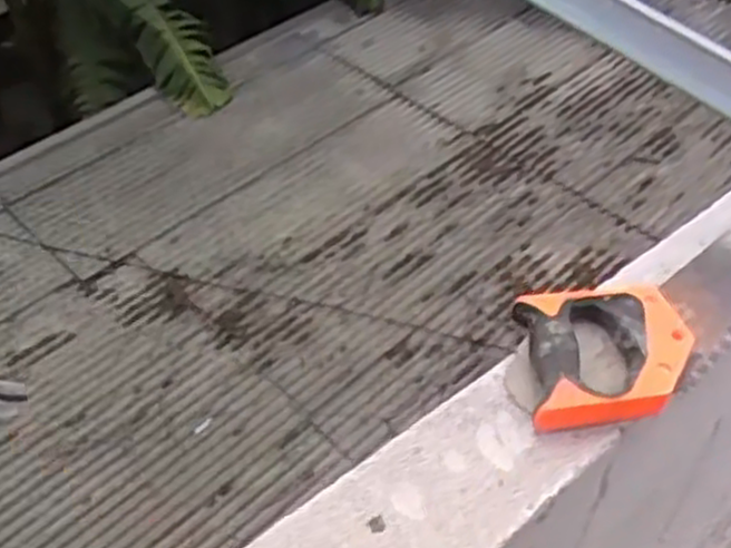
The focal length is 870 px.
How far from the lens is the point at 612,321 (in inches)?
25.53

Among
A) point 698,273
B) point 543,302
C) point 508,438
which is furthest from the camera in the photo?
point 698,273

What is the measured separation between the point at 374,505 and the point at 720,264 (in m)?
0.39

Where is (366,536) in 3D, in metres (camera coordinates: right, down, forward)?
(0.001, 0.152, 0.510)

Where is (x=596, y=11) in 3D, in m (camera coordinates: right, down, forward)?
(0.334, -0.379, 1.231)

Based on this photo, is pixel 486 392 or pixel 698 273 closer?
pixel 486 392

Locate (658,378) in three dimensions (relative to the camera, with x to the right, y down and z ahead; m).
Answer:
(0.204, 0.072, 0.604)

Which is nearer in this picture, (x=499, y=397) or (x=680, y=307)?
(x=499, y=397)

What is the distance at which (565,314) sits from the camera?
2.108 ft

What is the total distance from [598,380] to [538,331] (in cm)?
5.8

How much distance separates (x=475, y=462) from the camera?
0.56 metres

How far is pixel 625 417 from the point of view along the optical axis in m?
0.59

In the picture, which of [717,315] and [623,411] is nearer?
[623,411]

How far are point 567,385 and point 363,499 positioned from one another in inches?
6.19

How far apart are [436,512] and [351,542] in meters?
0.06

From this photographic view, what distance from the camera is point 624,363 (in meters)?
0.62

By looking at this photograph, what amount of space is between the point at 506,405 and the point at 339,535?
0.15m

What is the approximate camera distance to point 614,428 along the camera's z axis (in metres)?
0.59

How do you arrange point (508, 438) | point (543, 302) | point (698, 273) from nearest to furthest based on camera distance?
point (508, 438) → point (543, 302) → point (698, 273)

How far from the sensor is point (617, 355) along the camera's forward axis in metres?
0.63

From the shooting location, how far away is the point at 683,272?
0.71 metres

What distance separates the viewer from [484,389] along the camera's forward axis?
603mm

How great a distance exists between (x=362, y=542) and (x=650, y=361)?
0.25 meters
